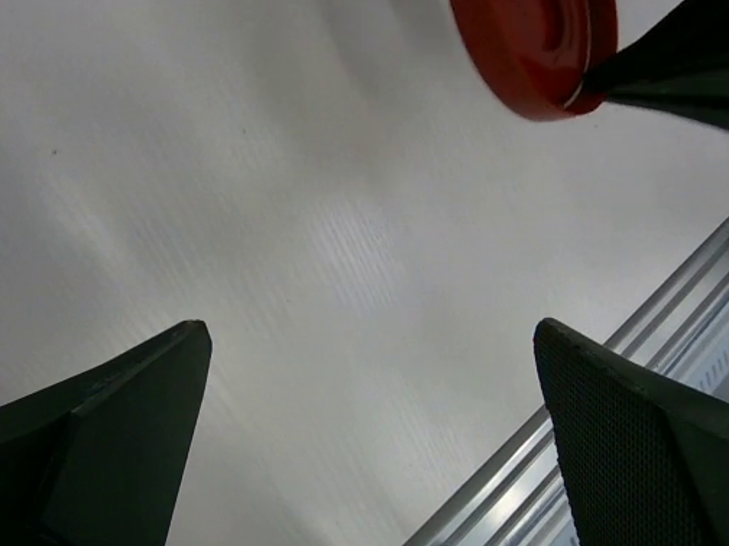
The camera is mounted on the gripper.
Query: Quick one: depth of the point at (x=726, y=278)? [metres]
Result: about 0.530 meters
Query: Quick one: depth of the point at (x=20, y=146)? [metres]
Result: about 0.232 meters
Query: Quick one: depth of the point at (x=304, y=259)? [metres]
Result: about 0.305 meters
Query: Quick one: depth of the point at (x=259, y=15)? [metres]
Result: about 0.278 meters
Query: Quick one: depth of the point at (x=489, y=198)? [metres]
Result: about 0.368 meters
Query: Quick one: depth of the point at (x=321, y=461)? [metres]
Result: about 0.325 meters
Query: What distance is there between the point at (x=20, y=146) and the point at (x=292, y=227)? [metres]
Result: about 0.128 meters
